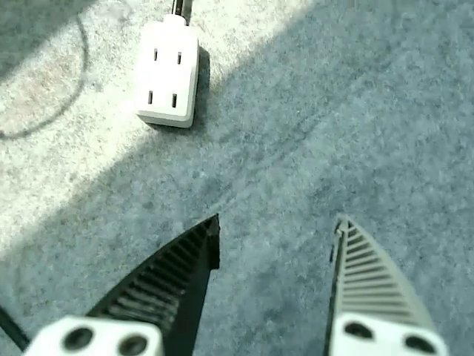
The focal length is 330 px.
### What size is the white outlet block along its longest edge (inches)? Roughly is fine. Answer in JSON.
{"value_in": 2}

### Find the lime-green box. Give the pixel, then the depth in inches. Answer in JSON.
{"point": null, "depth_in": null}

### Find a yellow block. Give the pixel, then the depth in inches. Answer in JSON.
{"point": null, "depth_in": null}

